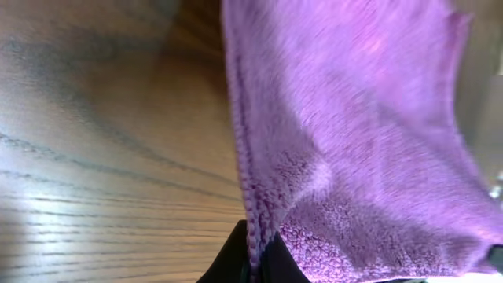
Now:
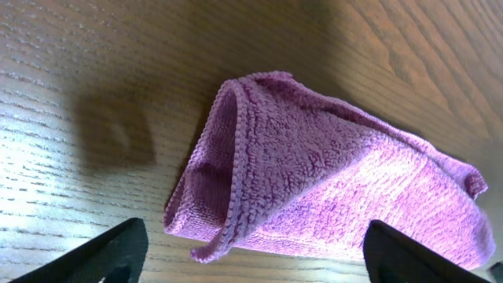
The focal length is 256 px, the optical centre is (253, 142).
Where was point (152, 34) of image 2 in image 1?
out of view
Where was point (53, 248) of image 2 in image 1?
out of view
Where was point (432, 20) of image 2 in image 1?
out of view
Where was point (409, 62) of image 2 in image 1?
out of view
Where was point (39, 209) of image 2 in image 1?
out of view
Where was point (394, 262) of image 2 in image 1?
on the gripper
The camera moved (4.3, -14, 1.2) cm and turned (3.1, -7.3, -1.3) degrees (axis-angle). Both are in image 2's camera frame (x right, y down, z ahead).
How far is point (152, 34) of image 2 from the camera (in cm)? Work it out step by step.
Match in image 1: out of view, so can't triangulate
Depth by eye: about 10.5 cm
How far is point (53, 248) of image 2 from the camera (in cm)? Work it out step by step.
Match in image 1: out of view, so can't triangulate
Depth by eye: about 11.0 cm
